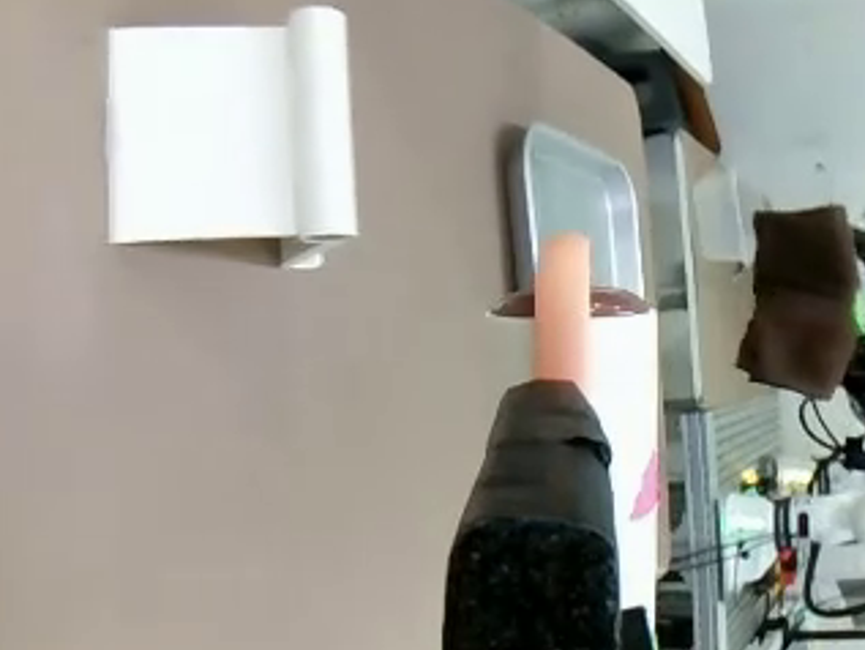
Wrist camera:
The longest visible dimension of the brown cloth seen at <800, 340> is 14.2 centimetres.
The depth of the brown cloth seen at <800, 340> is 73.5 centimetres.
